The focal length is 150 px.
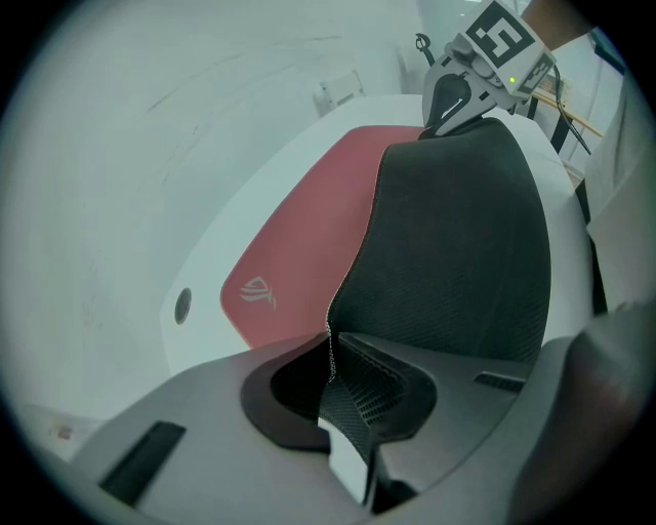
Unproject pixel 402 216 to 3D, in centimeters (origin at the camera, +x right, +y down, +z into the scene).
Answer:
(6.7, -4.0, 13.2)

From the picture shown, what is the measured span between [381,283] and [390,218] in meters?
0.06

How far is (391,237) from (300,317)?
10.5cm

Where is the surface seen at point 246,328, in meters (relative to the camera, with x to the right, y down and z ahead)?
(-0.086, 0.071, 0.142)

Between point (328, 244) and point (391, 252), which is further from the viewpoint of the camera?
point (328, 244)

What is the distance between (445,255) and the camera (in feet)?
0.37

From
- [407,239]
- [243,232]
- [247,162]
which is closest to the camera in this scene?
[407,239]

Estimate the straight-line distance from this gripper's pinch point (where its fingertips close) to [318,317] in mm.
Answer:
23

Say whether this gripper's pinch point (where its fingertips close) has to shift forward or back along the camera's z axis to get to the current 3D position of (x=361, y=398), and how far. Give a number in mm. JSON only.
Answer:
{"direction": "back", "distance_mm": 27}

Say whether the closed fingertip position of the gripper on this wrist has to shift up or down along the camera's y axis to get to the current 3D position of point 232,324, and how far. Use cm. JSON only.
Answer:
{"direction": "down", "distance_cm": 2.1}

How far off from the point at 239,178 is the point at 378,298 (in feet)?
1.71

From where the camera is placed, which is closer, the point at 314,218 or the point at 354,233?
the point at 354,233

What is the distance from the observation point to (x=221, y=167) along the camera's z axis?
35.7 centimetres

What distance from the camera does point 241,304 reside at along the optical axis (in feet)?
0.52

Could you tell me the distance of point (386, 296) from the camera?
0.383 ft

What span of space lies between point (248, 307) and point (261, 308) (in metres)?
0.02

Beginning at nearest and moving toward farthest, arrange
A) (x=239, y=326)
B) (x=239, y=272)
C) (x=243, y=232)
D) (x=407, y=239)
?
(x=407, y=239) < (x=239, y=326) < (x=239, y=272) < (x=243, y=232)

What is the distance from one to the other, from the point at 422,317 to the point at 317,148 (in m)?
0.34

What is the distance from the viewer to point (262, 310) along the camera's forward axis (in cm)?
14.5

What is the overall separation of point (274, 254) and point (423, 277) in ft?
0.50

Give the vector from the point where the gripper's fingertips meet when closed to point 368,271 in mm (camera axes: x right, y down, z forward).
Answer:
(25, -44, 16)

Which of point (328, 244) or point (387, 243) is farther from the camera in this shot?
point (328, 244)

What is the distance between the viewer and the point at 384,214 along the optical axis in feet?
0.45

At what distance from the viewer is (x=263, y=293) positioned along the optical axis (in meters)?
0.15

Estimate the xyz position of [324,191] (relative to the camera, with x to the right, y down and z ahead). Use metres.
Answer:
(-0.006, -0.091, 0.194)

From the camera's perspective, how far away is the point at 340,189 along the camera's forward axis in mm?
186

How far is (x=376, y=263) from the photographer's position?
4.94 inches
